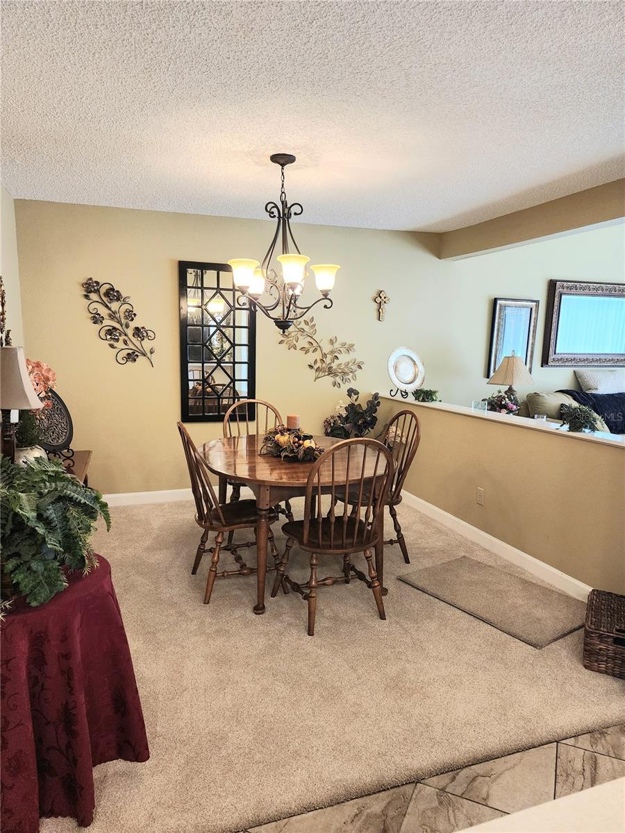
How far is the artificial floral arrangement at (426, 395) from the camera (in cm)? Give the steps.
Edge pixels: (412, 394), (438, 396)
Real size ≈ 22.0 cm
Apparent size = sqrt((438 - 412)^2 + (396 - 394)^2) = 26 px
Focal length ≈ 550 px
Distance = focal length * real size / apparent size = 550 * 22.0 / 26 = 465.4 cm
